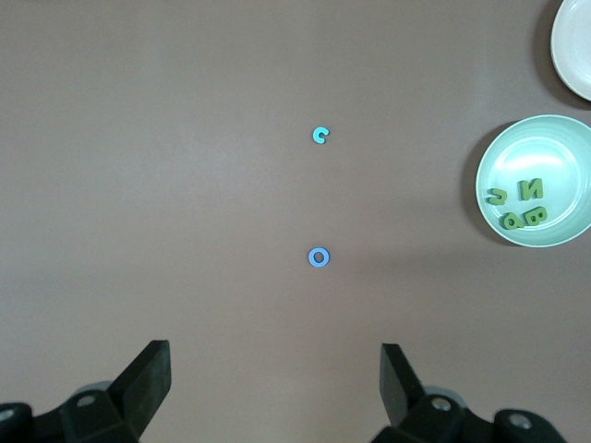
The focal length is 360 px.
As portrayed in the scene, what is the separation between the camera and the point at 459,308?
59.0 cm

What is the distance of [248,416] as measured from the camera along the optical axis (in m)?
0.64

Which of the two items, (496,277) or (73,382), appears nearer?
(496,277)

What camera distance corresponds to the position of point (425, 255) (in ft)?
1.91

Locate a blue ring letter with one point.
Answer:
[318,258]

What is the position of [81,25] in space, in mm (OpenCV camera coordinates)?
(-347, -321, 569)

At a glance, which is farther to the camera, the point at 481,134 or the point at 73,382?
the point at 73,382

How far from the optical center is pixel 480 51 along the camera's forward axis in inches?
21.20

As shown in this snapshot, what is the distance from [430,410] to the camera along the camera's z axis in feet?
0.34

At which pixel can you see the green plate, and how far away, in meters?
(554, 149), 0.544 meters

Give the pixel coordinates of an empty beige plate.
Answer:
(573, 41)

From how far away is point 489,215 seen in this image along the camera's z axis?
0.55 m

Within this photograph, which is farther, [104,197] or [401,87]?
[104,197]

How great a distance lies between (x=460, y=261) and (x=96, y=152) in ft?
2.06

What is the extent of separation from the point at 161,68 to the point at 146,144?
12.3 cm

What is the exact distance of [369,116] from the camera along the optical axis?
0.56 metres

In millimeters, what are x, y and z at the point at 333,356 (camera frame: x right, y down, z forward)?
(61, 226, 614)

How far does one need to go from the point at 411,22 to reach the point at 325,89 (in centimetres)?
16.1

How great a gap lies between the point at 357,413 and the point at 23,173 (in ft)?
2.33

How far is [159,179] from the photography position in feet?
1.95
